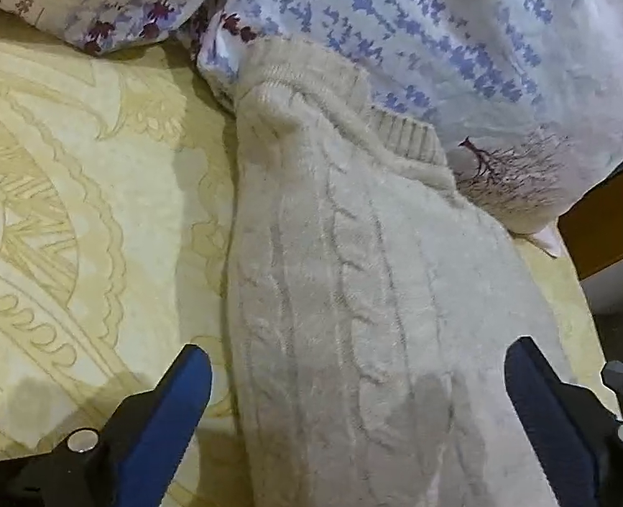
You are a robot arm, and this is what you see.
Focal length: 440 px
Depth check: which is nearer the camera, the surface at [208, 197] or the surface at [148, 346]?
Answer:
surface at [148, 346]
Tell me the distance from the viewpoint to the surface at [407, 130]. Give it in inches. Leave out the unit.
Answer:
8.5
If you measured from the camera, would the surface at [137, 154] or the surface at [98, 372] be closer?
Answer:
surface at [98, 372]
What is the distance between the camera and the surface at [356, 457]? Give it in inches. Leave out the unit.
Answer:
4.4
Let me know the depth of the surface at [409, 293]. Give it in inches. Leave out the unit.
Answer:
5.6
